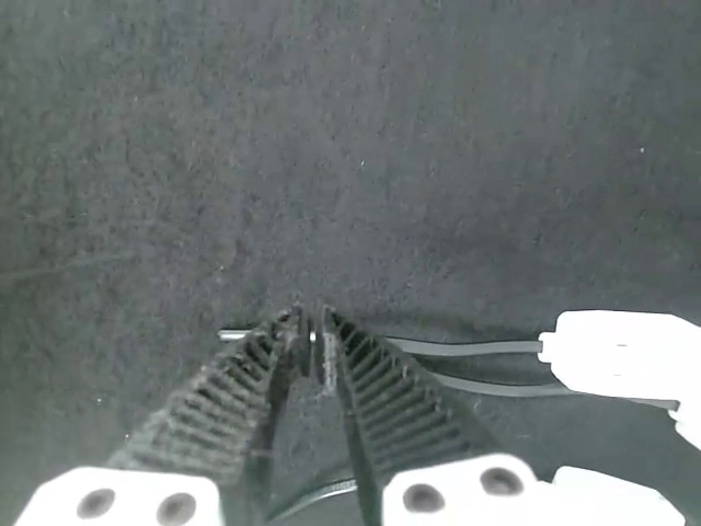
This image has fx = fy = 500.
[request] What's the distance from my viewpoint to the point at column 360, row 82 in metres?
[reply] 0.184 m
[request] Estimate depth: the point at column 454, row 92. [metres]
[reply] 0.186 m
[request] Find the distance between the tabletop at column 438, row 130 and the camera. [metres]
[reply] 0.188 m
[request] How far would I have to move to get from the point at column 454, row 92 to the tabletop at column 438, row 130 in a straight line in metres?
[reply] 0.015 m
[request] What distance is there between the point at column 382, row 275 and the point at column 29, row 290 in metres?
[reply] 0.137 m
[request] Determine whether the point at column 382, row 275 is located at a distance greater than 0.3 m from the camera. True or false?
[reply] False
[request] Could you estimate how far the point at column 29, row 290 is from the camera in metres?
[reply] 0.193 m
